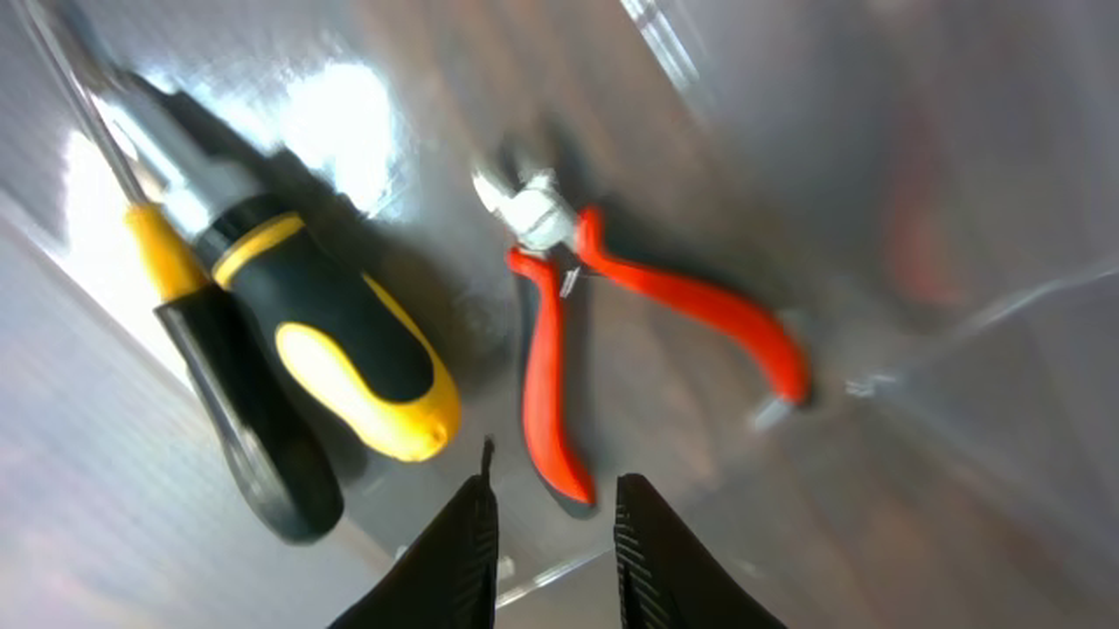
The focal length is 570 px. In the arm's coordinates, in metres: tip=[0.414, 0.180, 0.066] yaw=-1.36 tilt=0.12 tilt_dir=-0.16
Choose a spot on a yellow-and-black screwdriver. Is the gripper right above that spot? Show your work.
Yellow-and-black screwdriver: at (343, 339)
Spot straight below the gripper: (544, 365)
Gap right in the image ~ -0.048 m
Gap up in the image ~ 0.013 m
Image right, in the arm's axes = (cos(yaw), sin(yaw)) = (cos(-1.36), sin(-1.36)) = (0.209, -0.978)
Image up, in the arm's axes = (-sin(yaw), cos(yaw)) = (0.978, 0.209)
Move = gap right * image right + gap up * image up = -0.048 * (0.209, -0.978) + 0.013 * (0.978, 0.209) = (0.003, 0.050) m
Target = tip + move = (0.414, 0.180) + (0.003, 0.050) = (0.417, 0.230) m
Length of the move = sqrt(0.003**2 + 0.050**2) = 0.050 m
Lined up (within 0.02 m)? 0.050 >= 0.02, so no
